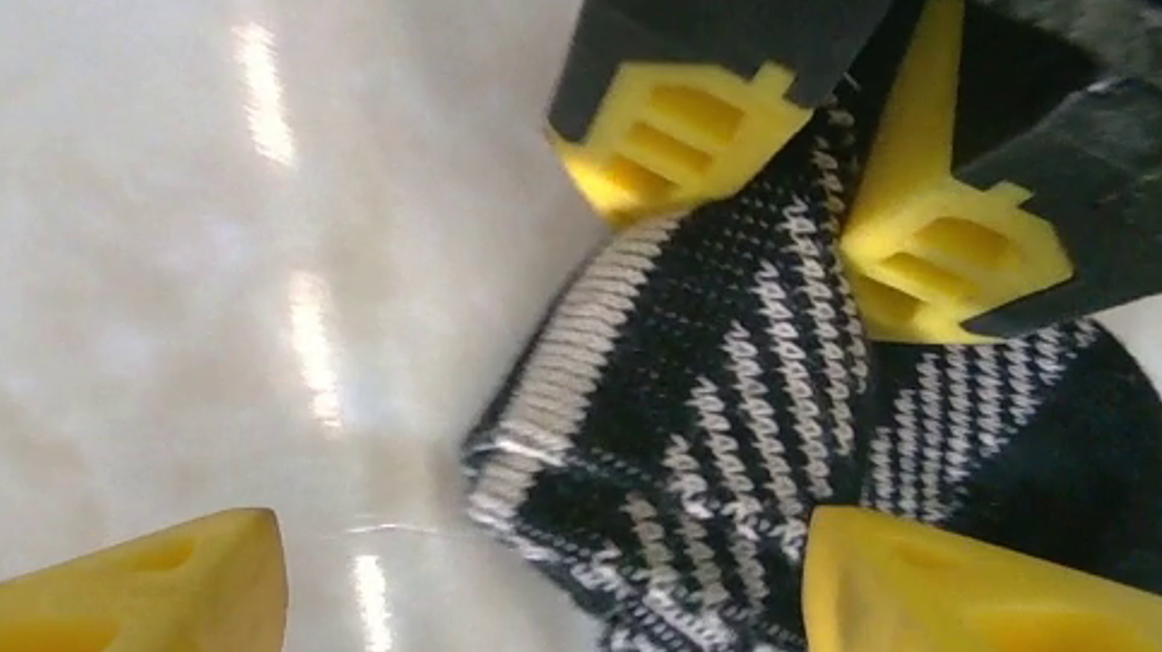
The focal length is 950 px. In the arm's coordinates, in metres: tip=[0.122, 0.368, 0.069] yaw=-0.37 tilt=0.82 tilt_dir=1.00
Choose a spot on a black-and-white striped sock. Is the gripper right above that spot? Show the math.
Black-and-white striped sock: pixel (732, 431)
Going straight down, the gripper lands at: (470, 555)
Error right in the image: about 0.025 m
Error up in the image: about 0.014 m
Image right, in the arm's axes = (cos(yaw), sin(yaw)) = (cos(-0.37), sin(-0.37)) = (0.932, -0.362)
Image up, in the arm's axes = (-sin(yaw), cos(yaw)) = (0.362, 0.932)
Move = error right * image right + error up * image up = 0.025 * (0.932, -0.362) + 0.014 * (0.362, 0.932) = (0.028, 0.004) m
Target = tip + move = (0.122, 0.368) + (0.028, 0.004) = (0.150, 0.372) m
Distance to move = sqrt(0.028^2 + 0.004^2) = 0.028 m
Lined up (within 0.02 m)? 0.028 >= 0.02, so no
